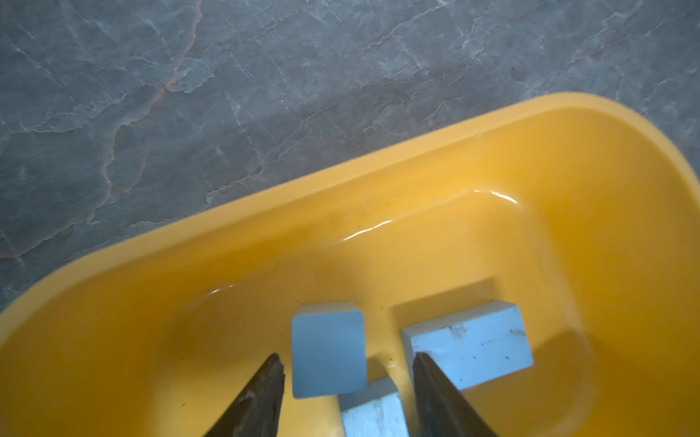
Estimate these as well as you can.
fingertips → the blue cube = 1 cm
